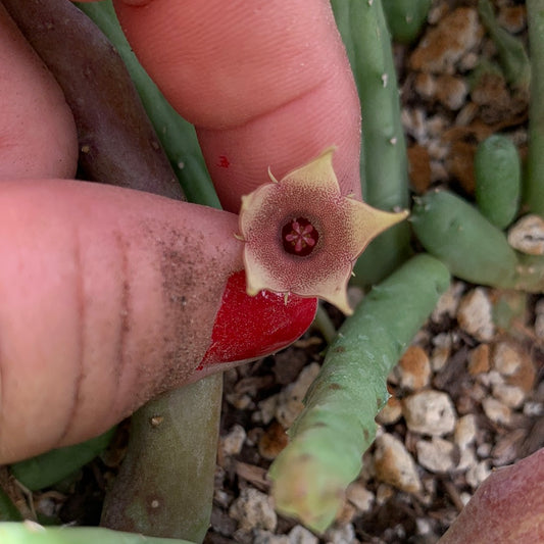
From the camera, the brown pebble at 273,441 is more distant than the green succulent stem at 351,393 by 1.3 inches.
For the white gravel stone at 295,396 versus pixel 19,359, closer to the camera is pixel 19,359.
In this image, the depth of pixel 390,111 is roughly 5.0 inches.
In camera coordinates, pixel 105,152 has a depth of 4.7 inches.
The segment joining the brown pebble at 273,441 and the green succulent stem at 351,393 has a length of 1.4 inches.
Relative to the camera, pixel 243,436 sits at a depth of 5.3 inches.
The straight-line distance between pixel 243,436 and the white gravel stone at 295,396 is 0.3 inches.
